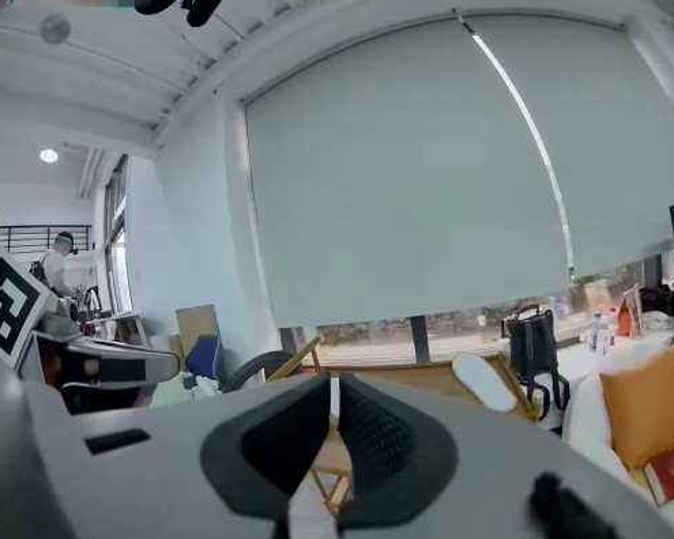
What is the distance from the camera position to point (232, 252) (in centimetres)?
118.0

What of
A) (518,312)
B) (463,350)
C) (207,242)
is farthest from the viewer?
(207,242)

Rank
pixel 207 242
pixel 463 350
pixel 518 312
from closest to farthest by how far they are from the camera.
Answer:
pixel 518 312
pixel 463 350
pixel 207 242

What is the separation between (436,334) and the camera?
1230 mm

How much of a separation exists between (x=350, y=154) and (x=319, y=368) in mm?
1087

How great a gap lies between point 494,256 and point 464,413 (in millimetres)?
1040

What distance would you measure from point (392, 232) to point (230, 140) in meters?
1.301

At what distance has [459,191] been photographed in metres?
0.868

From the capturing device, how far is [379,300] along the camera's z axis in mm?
1052

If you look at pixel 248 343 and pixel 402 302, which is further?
pixel 248 343

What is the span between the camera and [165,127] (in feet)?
4.593

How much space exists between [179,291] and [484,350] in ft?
7.508

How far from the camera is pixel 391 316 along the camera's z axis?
1.033 meters

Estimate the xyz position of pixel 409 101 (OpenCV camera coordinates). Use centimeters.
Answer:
(39.6, -92.4, 91.2)

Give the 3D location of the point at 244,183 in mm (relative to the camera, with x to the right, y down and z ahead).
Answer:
(-654, -615, 1322)

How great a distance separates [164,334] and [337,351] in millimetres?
1829

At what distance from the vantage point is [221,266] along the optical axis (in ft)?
4.041

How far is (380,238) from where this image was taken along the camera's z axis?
3.382 feet

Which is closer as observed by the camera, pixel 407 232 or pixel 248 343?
pixel 407 232

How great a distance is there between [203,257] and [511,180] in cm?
189.8

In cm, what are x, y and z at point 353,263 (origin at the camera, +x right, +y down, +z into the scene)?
(8.8, -3.3, 109.3)

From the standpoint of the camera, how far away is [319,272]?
1.175 meters

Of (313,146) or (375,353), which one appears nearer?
(313,146)
